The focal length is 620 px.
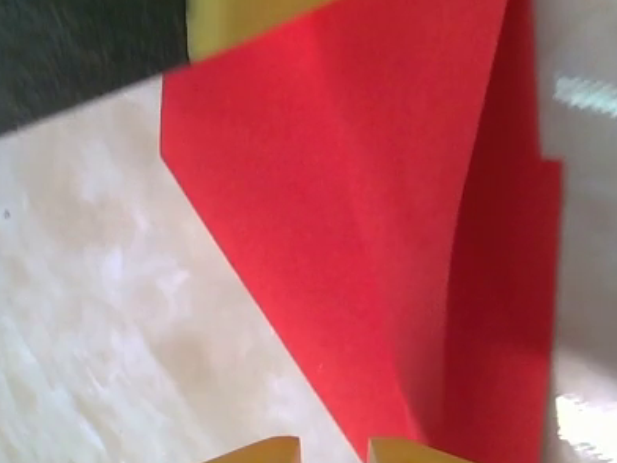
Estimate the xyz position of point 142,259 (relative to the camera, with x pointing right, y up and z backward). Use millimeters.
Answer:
(-48, -8, -183)

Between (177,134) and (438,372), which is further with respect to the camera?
(177,134)

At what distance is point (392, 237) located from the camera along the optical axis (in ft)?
0.409

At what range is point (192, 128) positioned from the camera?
0.525ft

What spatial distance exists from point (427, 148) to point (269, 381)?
0.245 ft

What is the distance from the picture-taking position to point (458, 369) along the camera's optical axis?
12.0 cm

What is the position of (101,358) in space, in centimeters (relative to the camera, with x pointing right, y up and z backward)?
(-6.8, -4.2, -20.7)

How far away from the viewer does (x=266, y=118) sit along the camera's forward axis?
143 mm

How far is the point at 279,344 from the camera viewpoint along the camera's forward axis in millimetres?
153

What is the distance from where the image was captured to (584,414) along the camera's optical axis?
0.107 m

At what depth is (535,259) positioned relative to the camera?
4.24 inches

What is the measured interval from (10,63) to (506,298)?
0.087 meters

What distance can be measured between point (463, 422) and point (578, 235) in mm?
43

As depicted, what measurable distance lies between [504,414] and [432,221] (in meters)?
0.039

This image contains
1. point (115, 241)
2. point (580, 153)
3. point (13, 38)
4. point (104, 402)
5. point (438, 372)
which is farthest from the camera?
point (104, 402)

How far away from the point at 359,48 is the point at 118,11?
64 mm

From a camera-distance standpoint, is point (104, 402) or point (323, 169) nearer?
point (323, 169)

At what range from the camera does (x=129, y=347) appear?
195 mm

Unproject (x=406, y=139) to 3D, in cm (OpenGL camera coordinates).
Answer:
(1.9, 1.8, -11.9)

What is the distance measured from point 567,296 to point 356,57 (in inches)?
2.39

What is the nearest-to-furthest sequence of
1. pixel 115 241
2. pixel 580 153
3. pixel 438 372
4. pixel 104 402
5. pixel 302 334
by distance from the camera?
pixel 580 153, pixel 438 372, pixel 302 334, pixel 115 241, pixel 104 402

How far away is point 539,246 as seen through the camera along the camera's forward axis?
0.351 feet

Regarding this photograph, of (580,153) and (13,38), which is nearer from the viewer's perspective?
(13,38)
